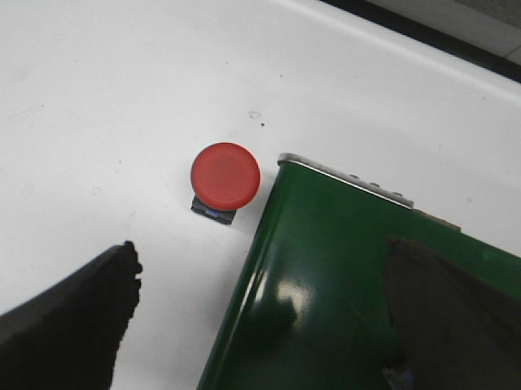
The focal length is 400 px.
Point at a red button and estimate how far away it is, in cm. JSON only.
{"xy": [225, 176], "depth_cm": 21.5}
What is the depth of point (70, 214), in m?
0.27
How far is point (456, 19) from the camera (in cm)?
31.7
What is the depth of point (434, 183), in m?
0.31
